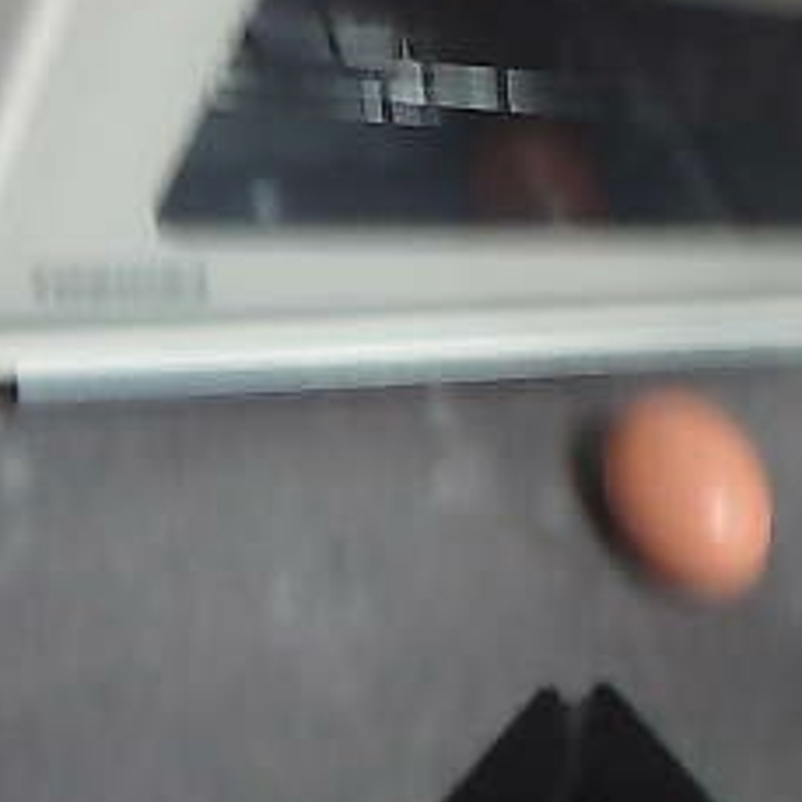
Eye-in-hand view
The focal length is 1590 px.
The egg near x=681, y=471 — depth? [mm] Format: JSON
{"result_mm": 446}
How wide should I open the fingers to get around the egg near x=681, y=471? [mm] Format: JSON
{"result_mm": 47}
